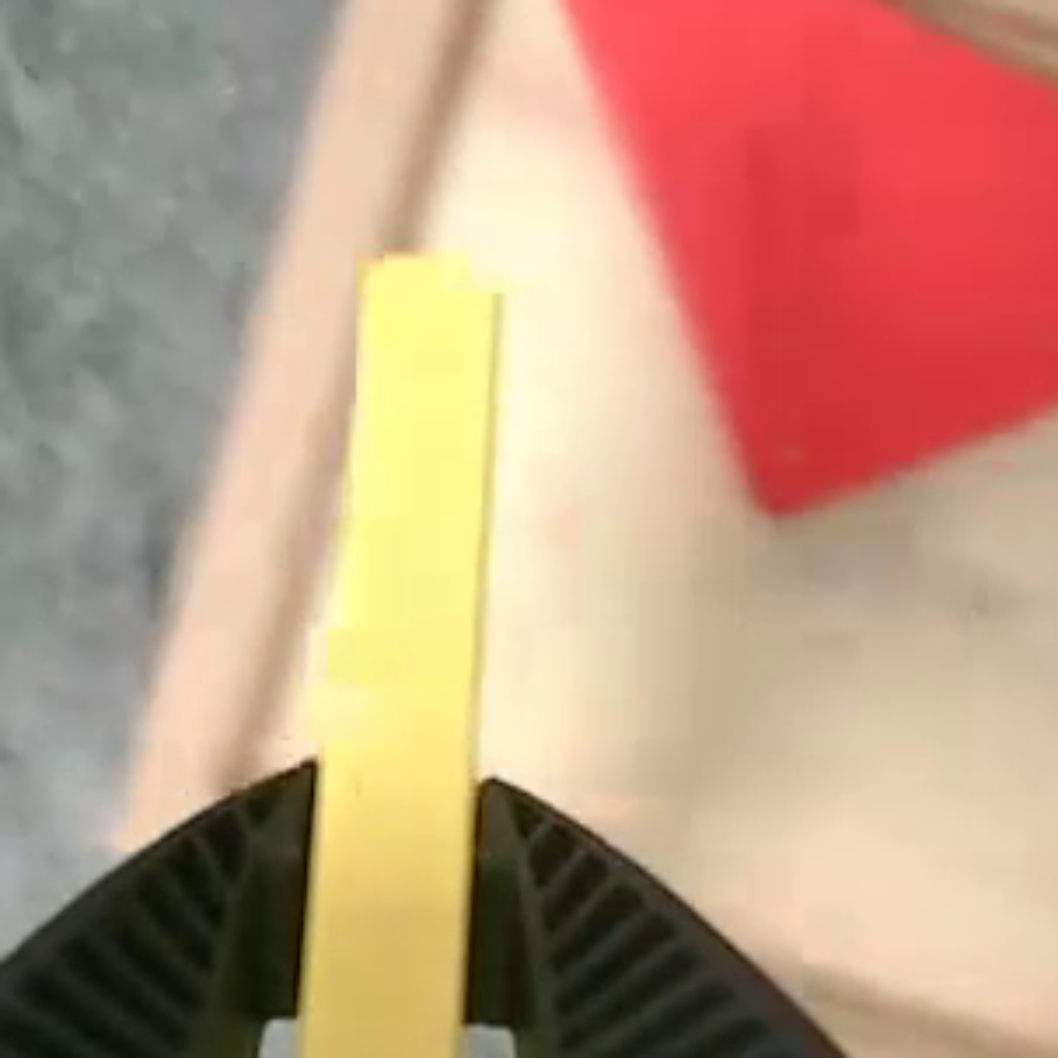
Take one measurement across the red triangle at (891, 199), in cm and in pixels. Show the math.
True span ≈ 4.7 cm
Edges: (753, 482), (968, 43)
Span in the image = sqrt((968 - 753)^2 + (482 - 43)^2) = 489 px
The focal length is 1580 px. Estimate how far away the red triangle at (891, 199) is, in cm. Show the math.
Distance = focal length * true span / span in the image = 1580 * 4.7 / 489 = 15.2 cm
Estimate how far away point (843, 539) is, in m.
0.164
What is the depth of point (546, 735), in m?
0.169
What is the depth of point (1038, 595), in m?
0.167
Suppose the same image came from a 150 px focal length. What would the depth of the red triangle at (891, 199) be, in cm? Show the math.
Distance = focal length * true span / span in the image = 150 * 4.7 / 489 = 1.4 cm
